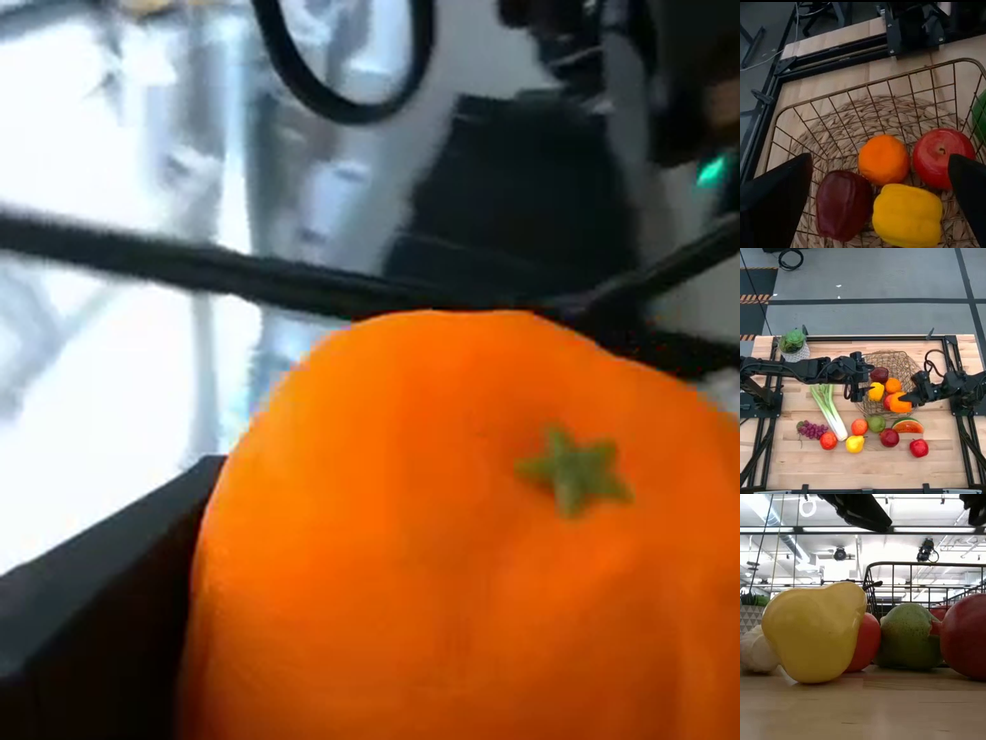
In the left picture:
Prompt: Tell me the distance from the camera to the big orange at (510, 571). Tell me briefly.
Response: About 7.1 centimetres from the camera.

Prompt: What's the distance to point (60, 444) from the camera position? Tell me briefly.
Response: Looks like 334.6 centimetres.

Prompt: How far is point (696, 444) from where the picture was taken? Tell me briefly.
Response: Somewhere near 8.1 centimetres.

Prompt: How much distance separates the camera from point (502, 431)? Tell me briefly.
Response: It's 7.9 centimetres away.

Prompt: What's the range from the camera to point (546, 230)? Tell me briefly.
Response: It's about 451.1 centimetres away.

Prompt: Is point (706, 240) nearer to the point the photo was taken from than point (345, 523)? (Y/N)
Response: N

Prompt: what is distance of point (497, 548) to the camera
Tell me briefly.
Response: Approximately 7.2 centimetres.

